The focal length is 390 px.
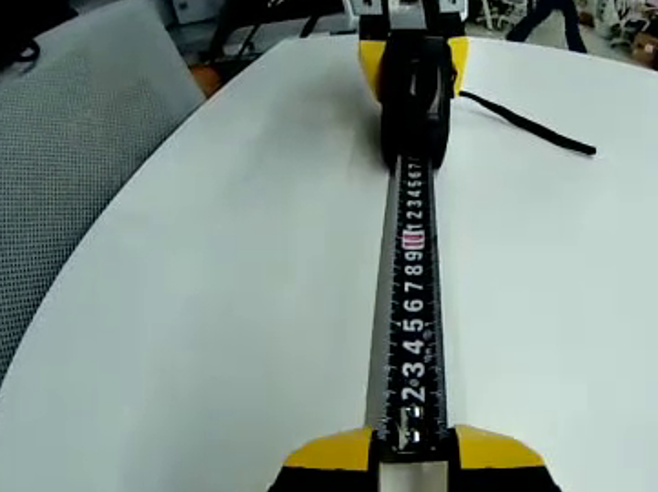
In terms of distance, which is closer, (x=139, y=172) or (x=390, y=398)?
(x=390, y=398)

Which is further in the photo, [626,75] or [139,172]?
[626,75]

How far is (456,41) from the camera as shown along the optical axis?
0.823ft

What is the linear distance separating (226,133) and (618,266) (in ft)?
1.035

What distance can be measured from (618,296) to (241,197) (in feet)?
0.761

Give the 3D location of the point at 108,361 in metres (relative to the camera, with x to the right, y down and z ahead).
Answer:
(-0.115, 0.056, 0.167)

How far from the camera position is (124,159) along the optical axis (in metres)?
0.320

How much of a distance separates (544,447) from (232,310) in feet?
0.488

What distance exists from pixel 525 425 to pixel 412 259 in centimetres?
8.8

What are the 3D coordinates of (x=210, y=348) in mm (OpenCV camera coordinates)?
(-56, 46, 168)

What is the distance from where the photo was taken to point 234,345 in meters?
0.168

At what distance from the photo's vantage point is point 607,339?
13.8 cm

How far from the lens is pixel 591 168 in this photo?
0.774ft

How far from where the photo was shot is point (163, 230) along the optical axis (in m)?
0.236

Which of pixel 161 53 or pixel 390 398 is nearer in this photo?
pixel 390 398

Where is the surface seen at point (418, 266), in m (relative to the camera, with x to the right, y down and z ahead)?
(0.040, 0.009, 0.169)

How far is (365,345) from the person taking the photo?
0.523 feet

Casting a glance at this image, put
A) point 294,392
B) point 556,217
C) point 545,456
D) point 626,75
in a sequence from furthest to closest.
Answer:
point 626,75
point 556,217
point 294,392
point 545,456

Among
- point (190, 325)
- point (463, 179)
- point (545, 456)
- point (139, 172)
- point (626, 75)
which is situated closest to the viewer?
point (545, 456)

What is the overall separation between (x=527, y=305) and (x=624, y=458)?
8.5cm

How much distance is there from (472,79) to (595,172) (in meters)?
0.198

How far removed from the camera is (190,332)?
175 millimetres

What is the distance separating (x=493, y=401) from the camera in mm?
131
